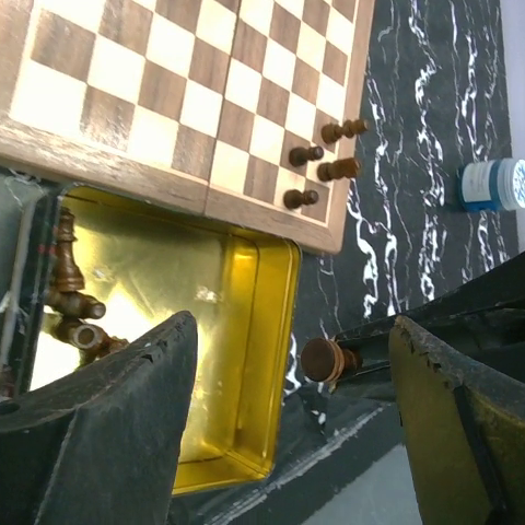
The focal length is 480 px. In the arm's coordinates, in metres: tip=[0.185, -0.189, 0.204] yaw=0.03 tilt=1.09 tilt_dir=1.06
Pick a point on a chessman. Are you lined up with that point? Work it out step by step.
Chessman: at (73, 303)
Going straight down, the gripper lands at: (81, 292)
Offset right in the image ≈ -0.005 m
Offset up in the image ≈ -0.005 m
Image right, in the arm's axes = (cos(yaw), sin(yaw)) = (cos(0.03), sin(0.03)) = (1.000, 0.030)
Image up, in the arm's axes = (-sin(yaw), cos(yaw)) = (-0.030, 1.000)
Move = offset right × image right + offset up × image up = -0.005 × (1.000, 0.030) + (-0.005) × (-0.030, 1.000) = (-0.005, -0.005) m
Goal = tip + move = (0.185, -0.189) + (-0.005, -0.005) = (0.180, -0.194) m
Distance to move = √((-0.005)² + (-0.005)²) = 0.007 m
Lined up (within 0.02 m)? 0.007 < 0.02, so yes
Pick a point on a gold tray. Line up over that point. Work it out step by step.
Gold tray: at (166, 263)
Going straight down, the gripper lands at: (81, 292)
Offset right in the image ≈ 0.062 m
Offset up in the image ≈ 0.017 m
Image right, in the arm's axes = (cos(yaw), sin(yaw)) = (cos(0.03), sin(0.03)) = (1.000, 0.030)
Image up, in the arm's axes = (-sin(yaw), cos(yaw)) = (-0.030, 1.000)
Move = offset right × image right + offset up × image up = 0.062 × (1.000, 0.030) + 0.017 × (-0.030, 1.000) = (0.061, 0.019) m
Goal = tip + move = (0.185, -0.189) + (0.061, 0.019) = (0.246, -0.170) m
Distance to move = √(0.061² + 0.019²) = 0.064 m
Already lined up (within 0.02 m)? 0.064 ≥ 0.02, so no
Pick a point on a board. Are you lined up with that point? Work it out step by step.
Board: at (154, 98)
Going straight down, the gripper lands at: (81, 292)
Offset right in the image ≈ 0.041 m
Offset up in the image ≈ 0.120 m
Image right, in the arm's axes = (cos(yaw), sin(yaw)) = (cos(0.03), sin(0.03)) = (1.000, 0.030)
Image up, in the arm's axes = (-sin(yaw), cos(yaw)) = (-0.030, 1.000)
Move = offset right × image right + offset up × image up = 0.041 × (1.000, 0.030) + 0.120 × (-0.030, 1.000) = (0.037, 0.121) m
Goal = tip + move = (0.185, -0.189) + (0.037, 0.121) = (0.222, -0.068) m
Distance to move = √(0.037² + 0.121²) = 0.127 m
Lined up (within 0.02 m)? 0.127 ≥ 0.02, so no
